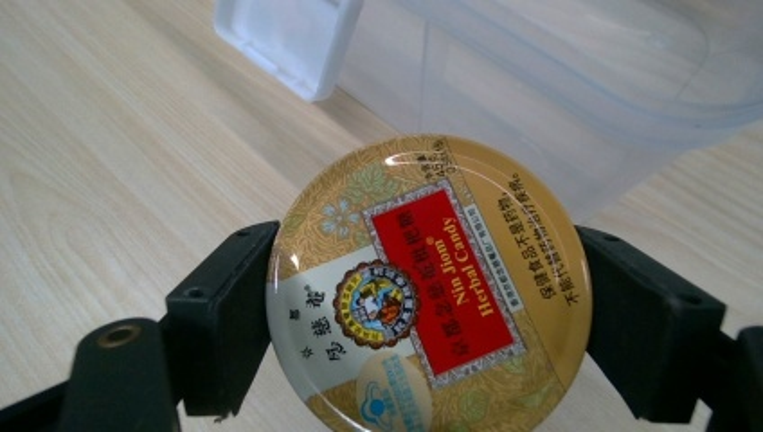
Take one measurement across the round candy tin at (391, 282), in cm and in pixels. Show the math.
Physical size ≈ 5.9 cm
Edges: (269, 282), (587, 282)
Size in the image = 587 - 269 = 318 px
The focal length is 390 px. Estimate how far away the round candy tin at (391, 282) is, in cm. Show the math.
Distance from the camera = focal length × physical size / size in the image = 390 × 5.9 / 318 = 7.2 cm
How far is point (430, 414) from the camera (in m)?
0.067
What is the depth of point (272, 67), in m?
0.169
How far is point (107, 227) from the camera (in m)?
0.204
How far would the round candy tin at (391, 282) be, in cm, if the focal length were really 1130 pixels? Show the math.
Distance from the camera = focal length × physical size / size in the image = 1130 × 5.9 / 318 = 21.0 cm
